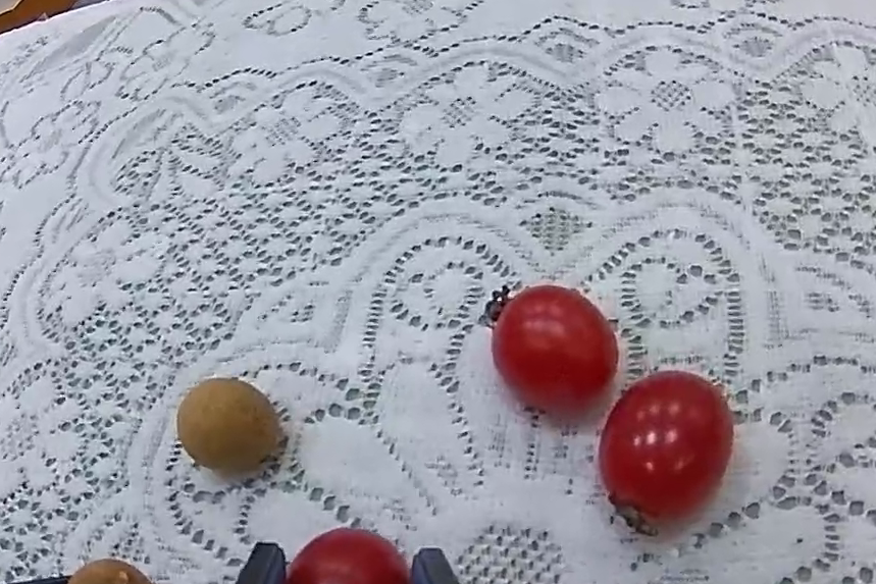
Operator: Before grasping, the arm should get the yellow-green fruit @ (228, 429) into the image centre. Should the camera yaw right or left?
Robot: Left.
Operator: Would a gripper nudging the yellow-green fruit @ (228, 429) straight to the image's vertical midline push it left or right?
Robot: Right.
Operator: Turn the image upside down: which of the yellow-green fruit @ (228, 429) or the red tomato @ (348, 581) would now appear lower?
Robot: The yellow-green fruit.
